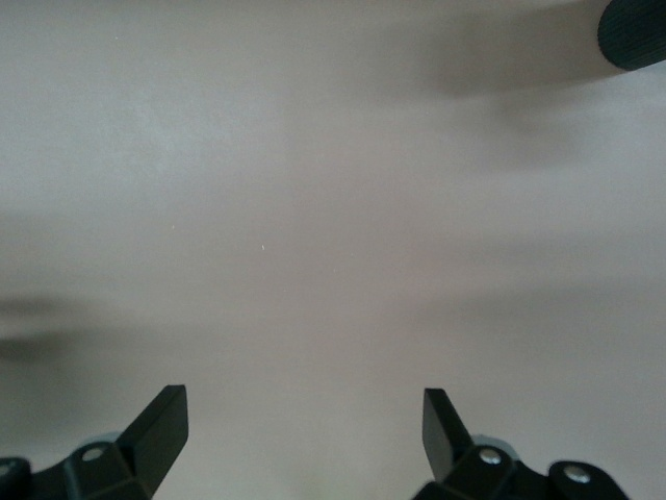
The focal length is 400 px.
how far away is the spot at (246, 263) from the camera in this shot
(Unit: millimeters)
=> 583
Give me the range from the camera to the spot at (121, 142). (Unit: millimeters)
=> 557
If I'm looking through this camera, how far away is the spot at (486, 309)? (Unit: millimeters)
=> 583
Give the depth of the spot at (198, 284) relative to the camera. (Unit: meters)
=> 0.592
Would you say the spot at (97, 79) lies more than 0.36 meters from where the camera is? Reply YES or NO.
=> YES
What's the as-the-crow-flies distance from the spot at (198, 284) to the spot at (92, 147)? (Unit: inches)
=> 9.5
